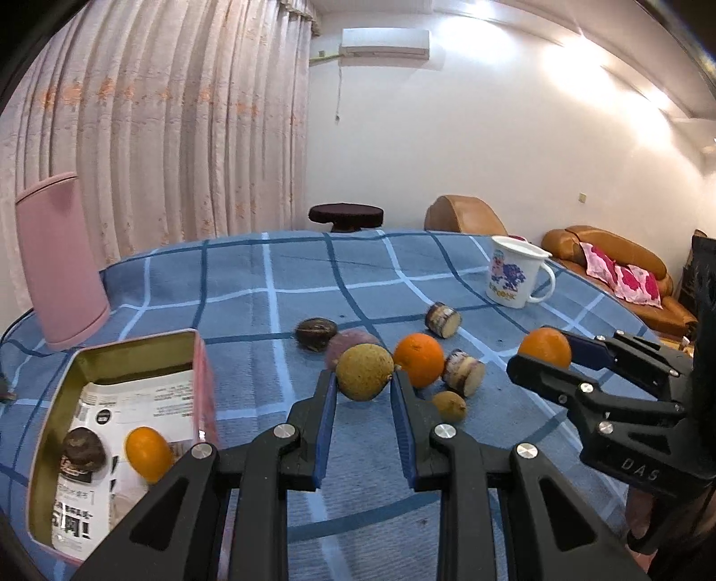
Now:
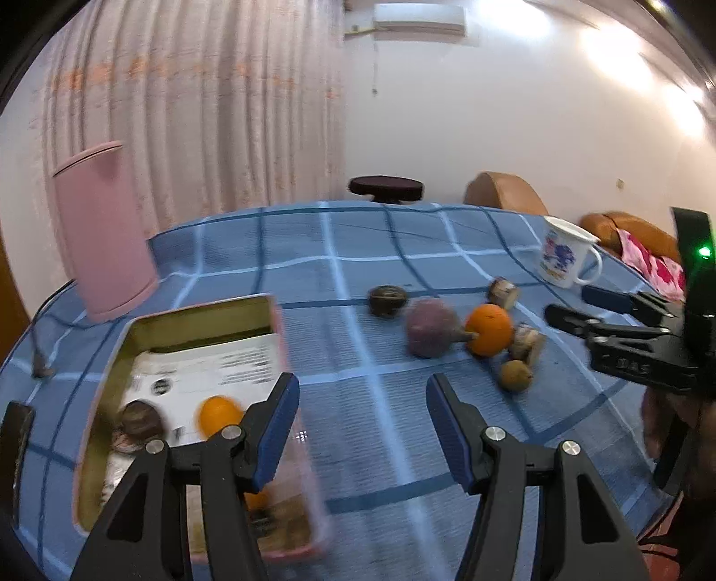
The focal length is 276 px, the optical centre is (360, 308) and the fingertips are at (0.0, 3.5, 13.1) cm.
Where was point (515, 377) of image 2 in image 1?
[445, 410]
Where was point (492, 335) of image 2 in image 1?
[420, 366]
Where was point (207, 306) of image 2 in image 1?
[143, 340]
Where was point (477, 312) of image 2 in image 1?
[403, 343]
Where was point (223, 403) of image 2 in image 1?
[149, 435]
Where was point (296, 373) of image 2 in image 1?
[221, 407]
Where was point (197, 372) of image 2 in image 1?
[134, 404]
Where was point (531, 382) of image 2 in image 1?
[466, 414]
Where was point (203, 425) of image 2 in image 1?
[129, 454]
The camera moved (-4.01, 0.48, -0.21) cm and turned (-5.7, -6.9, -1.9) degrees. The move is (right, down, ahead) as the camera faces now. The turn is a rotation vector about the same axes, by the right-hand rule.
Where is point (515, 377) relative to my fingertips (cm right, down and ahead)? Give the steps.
In image 1: (445, 410)
Lens distortion: too large to triangulate
Estimated depth ≈ 19.2 cm
Right of the camera ≈ 12.5 cm
Down from the camera ≈ 5.6 cm
From the fingertips = (right, down, depth) − fingertips = (12.5, 5.6, 19.2) − (0.0, 3.5, 13.1) = (12.5, 2.1, 6.1) cm
Between the fingers? no
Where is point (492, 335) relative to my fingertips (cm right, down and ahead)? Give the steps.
In image 1: (420, 366)
Lens distortion: too large to triangulate
Estimated depth ≈ 21.8 cm
Right of the camera ≈ 11.4 cm
Down from the camera ≈ 2.4 cm
From the fingertips = (right, down, depth) − fingertips = (11.4, 2.4, 21.8) − (0.0, 3.5, 13.1) = (11.4, -1.1, 8.7) cm
Between the fingers? no
